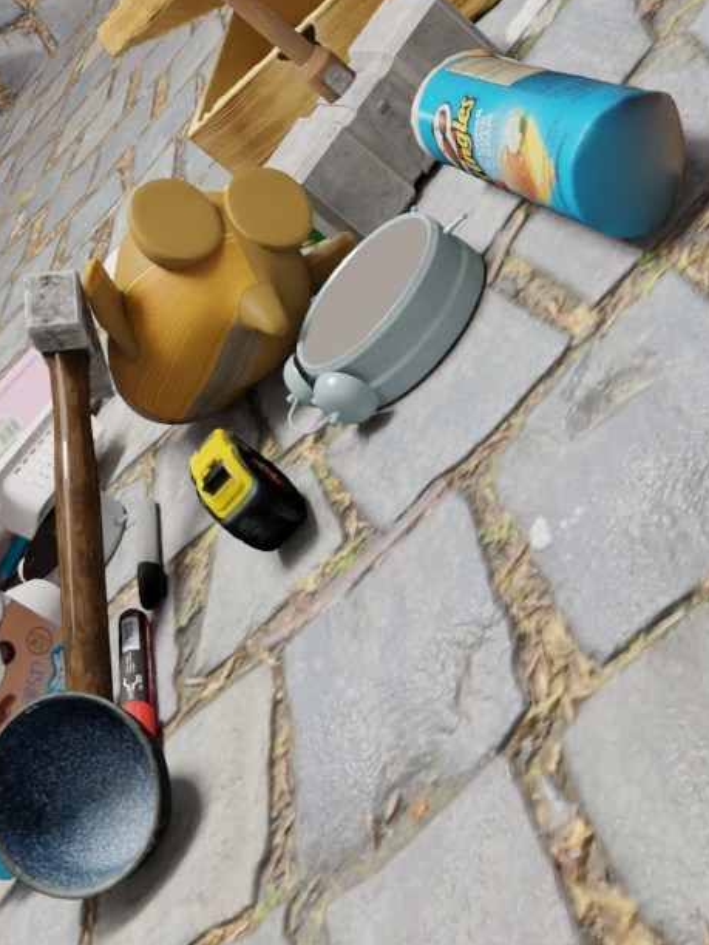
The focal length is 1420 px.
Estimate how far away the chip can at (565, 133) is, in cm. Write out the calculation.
Opposite edges: (412, 109), (683, 171)
Physical size across the line of sight ~ 15.6 cm
Size in the image = sqrt((683 - 412)**2 + (171 - 109)**2) = 278 px
Depth = focal length * physical size / size in the image = 1420 * 15.6 / 278 = 79.7 cm
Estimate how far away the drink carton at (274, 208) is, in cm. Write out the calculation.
Opposite edges: (224, 208), (312, 208)
Physical size across the line of sight ~ 7.0 cm
Size in the image = 312 - 224 = 88 px
Depth = focal length * physical size / size in the image = 1420 * 7.0 / 88 = 113.0 cm
